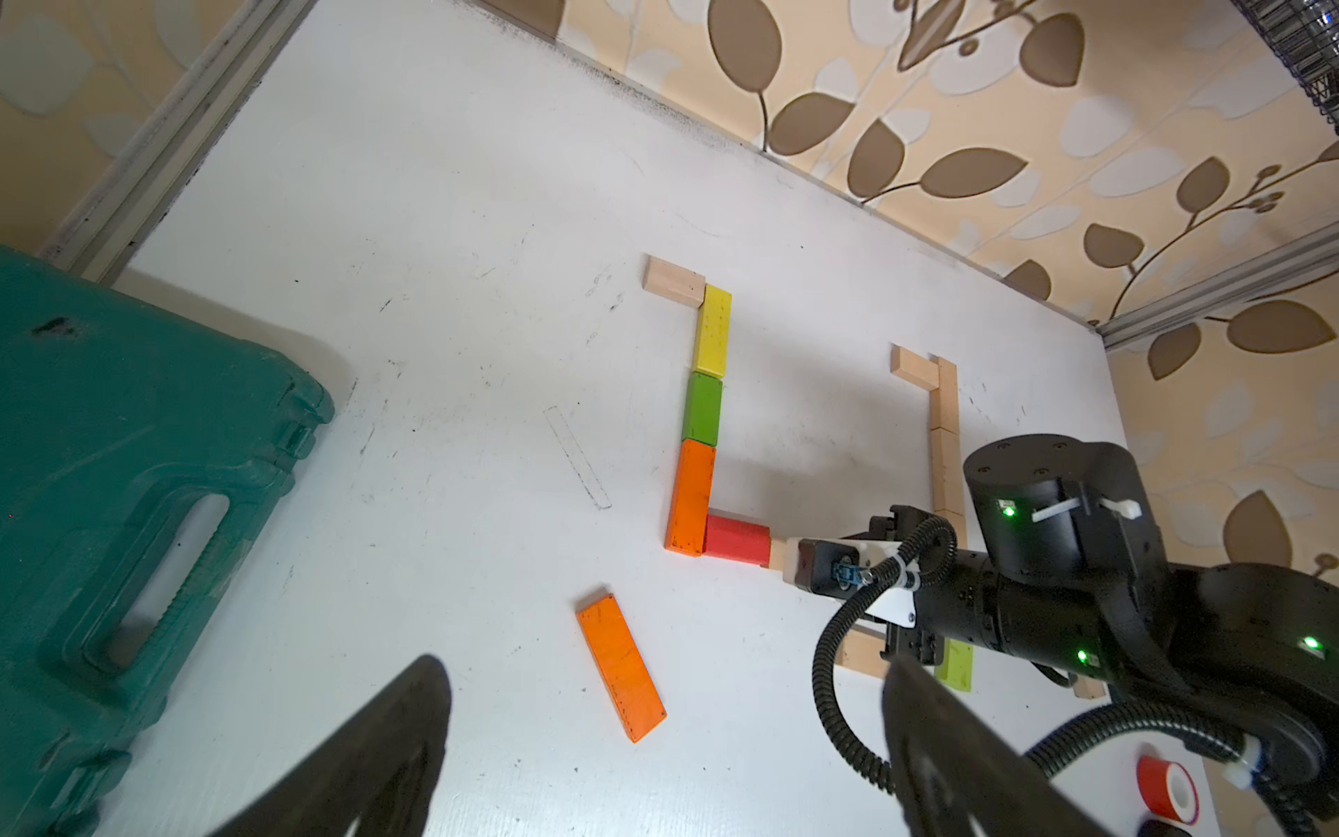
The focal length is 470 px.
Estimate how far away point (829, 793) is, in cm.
36.5
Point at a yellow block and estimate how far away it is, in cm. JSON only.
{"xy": [714, 328], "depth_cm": 44.9}
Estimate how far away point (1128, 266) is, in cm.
65.8
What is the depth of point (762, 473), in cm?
43.3
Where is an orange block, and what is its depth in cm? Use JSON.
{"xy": [692, 496], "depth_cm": 38.6}
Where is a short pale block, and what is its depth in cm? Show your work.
Position in the image: (674, 282)
Endpoints: (645, 271), (703, 294)
Apparent span = √((703 - 645)² + (294 - 271)²) = 62 px
True span ≈ 6.1 cm
Depth = focal length × true span / apparent span = 470 × 6.1 / 62 = 46.2 cm
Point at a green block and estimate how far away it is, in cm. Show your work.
Position in the image: (701, 409)
Endpoints: (699, 442), (707, 374)
Apparent span = √((707 - 699)² + (442 - 374)²) = 68 px
True span ≈ 6.0 cm
Depth = focal length × true span / apparent span = 470 × 6.0 / 68 = 41.5 cm
